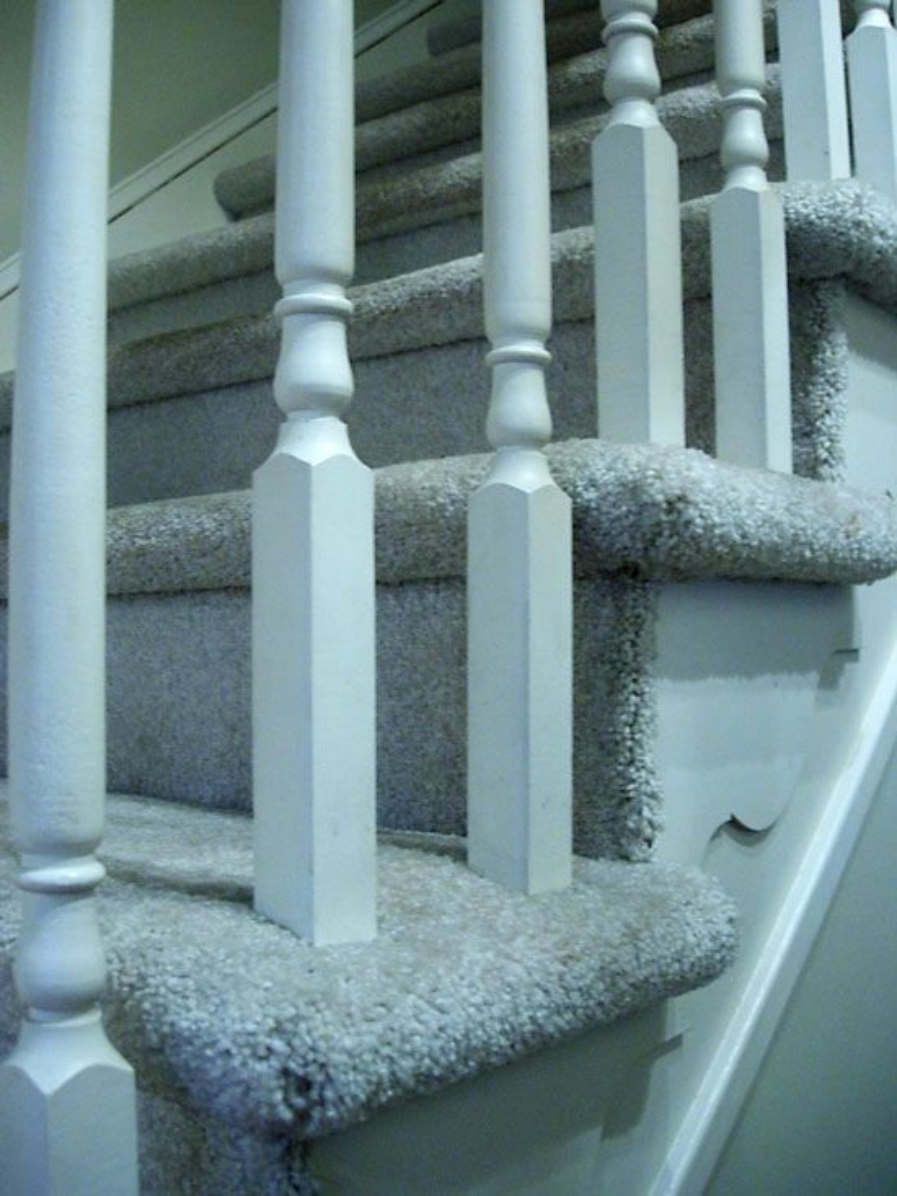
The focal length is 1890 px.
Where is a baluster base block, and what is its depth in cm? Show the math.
Position in the image: (312, 687)
Edges: (312, 423), (317, 942)
Apparent size = sqrt((317 - 312)^2 + (942 - 423)^2) = 519 px
True size: about 17.5 cm
Depth = focal length * true size / apparent size = 1890 * 17.5 / 519 = 63.7 cm
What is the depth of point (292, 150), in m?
0.638
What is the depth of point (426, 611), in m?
0.751
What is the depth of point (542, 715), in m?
0.684
